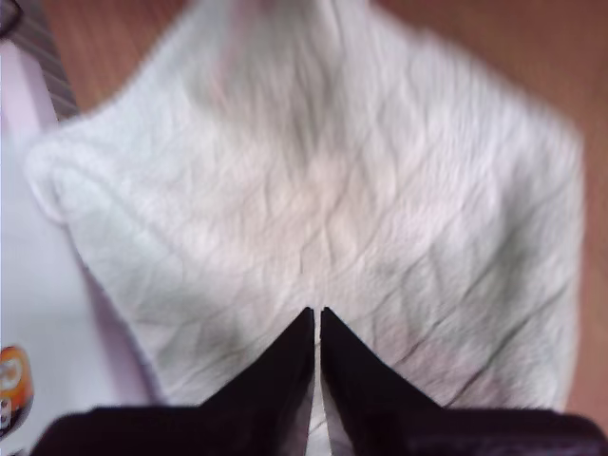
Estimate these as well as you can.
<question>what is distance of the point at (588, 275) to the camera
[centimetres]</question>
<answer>approximately 14.3 cm</answer>
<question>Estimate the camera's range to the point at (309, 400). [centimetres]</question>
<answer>approximately 11.0 cm</answer>
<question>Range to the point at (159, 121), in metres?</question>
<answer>approximately 0.251 m</answer>
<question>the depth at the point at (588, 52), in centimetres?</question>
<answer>approximately 16.2 cm</answer>
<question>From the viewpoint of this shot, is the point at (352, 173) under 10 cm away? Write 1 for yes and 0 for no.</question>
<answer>0</answer>
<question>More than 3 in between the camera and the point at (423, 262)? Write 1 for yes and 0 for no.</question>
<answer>1</answer>
